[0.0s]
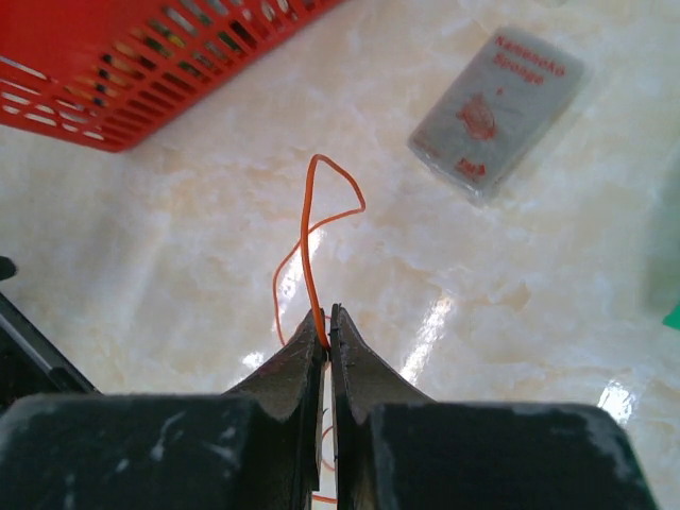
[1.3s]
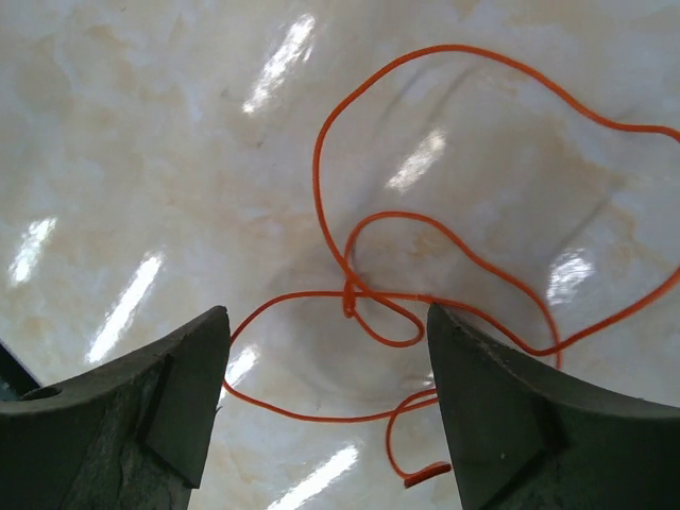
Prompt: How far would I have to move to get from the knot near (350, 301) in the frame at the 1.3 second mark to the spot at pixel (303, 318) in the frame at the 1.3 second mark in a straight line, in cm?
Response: approx. 2.2 cm

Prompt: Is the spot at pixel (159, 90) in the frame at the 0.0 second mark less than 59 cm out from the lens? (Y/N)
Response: Y

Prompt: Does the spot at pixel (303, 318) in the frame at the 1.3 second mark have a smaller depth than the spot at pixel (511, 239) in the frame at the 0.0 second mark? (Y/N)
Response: Y

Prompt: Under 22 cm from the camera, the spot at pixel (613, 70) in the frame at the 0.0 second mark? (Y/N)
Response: N

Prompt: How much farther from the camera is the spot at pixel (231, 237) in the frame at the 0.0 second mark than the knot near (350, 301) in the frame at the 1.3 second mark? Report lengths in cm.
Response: 22.5 cm

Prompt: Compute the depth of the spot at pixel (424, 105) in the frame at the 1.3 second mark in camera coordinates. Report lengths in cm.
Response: approx. 13.8 cm

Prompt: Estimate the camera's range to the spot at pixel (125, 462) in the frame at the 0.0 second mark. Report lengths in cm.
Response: approx. 3.1 cm

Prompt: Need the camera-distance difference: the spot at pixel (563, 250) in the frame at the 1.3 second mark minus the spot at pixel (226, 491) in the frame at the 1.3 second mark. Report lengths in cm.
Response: approx. -7.1 cm

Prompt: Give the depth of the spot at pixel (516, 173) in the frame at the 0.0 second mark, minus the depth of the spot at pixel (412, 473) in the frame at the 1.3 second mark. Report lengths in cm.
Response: 13.2 cm

